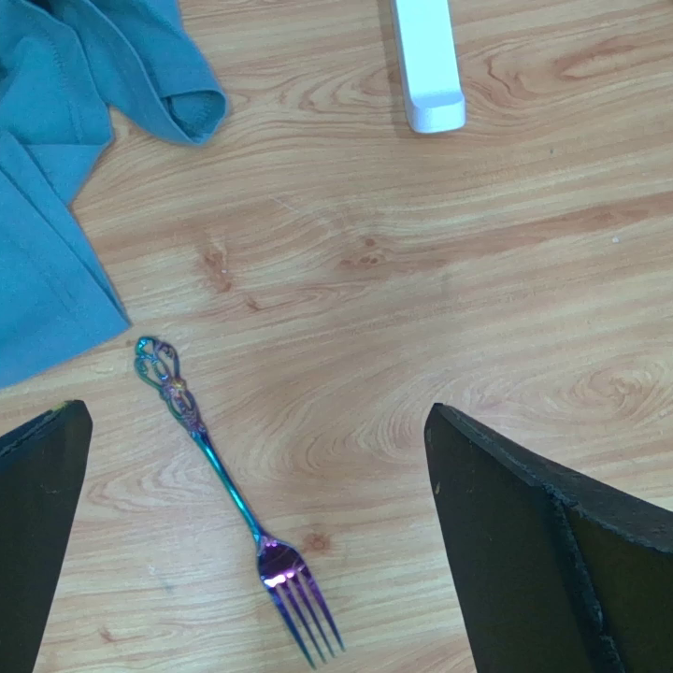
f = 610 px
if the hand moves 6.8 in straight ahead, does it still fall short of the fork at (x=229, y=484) no
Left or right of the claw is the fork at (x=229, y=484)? left
